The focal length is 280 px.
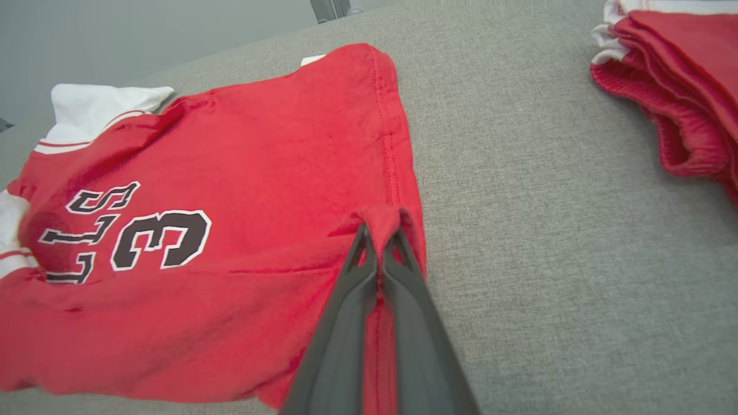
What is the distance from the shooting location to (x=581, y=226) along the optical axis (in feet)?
0.482

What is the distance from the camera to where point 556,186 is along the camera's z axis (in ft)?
0.523

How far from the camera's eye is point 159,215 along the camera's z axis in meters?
0.205

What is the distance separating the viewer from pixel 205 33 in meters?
0.578

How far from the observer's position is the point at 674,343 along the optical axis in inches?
4.66

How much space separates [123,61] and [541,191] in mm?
868

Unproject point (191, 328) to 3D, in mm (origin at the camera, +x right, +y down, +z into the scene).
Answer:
(-93, 65, 148)

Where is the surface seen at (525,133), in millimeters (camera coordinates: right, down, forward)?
(101, -46, 179)

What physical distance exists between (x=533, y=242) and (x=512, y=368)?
0.205 ft

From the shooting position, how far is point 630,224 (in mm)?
143

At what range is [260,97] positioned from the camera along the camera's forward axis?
23.7 centimetres

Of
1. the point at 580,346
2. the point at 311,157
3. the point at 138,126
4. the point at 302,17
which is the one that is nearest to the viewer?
the point at 580,346

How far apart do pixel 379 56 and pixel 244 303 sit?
201mm

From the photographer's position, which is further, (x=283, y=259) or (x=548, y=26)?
(x=548, y=26)

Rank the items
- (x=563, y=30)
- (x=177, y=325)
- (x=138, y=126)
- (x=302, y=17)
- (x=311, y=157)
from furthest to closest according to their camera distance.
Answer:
(x=302, y=17), (x=138, y=126), (x=563, y=30), (x=311, y=157), (x=177, y=325)

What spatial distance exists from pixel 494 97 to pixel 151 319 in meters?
0.255

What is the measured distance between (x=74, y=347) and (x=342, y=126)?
0.697 feet

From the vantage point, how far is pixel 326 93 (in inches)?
8.63

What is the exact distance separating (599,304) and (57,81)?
1075 mm

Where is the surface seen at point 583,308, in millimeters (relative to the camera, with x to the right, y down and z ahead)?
(102, 49, 131)

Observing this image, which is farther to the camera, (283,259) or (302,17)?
(302,17)

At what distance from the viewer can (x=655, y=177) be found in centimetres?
15.0

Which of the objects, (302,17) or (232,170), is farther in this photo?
(302,17)
